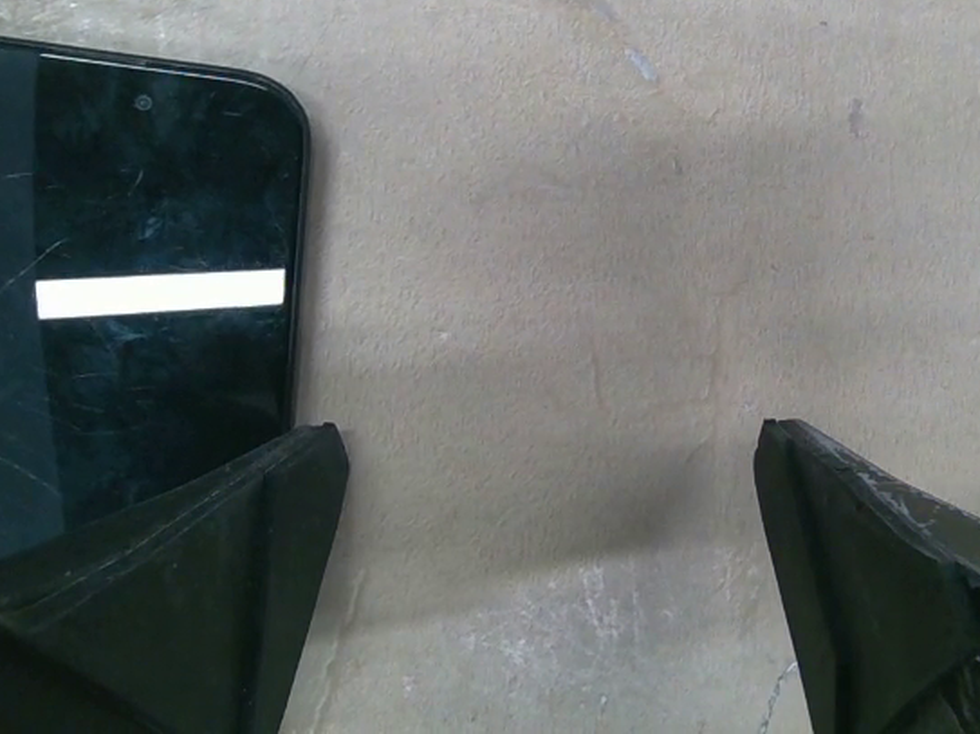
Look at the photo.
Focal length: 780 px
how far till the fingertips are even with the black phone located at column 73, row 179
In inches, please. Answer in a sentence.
Only counting the approach direction, the black phone located at column 73, row 179 is forward of the fingertip plane by 1.0 inches.
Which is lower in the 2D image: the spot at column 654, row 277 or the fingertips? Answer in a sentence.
In the 2D image, the fingertips appear lower than the spot at column 654, row 277.
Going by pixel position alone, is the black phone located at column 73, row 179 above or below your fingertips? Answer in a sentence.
In the camera image, the black phone located at column 73, row 179 is above the fingertips.
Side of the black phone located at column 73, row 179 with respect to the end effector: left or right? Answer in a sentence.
Relative to my fingers, the black phone located at column 73, row 179 is on my left.
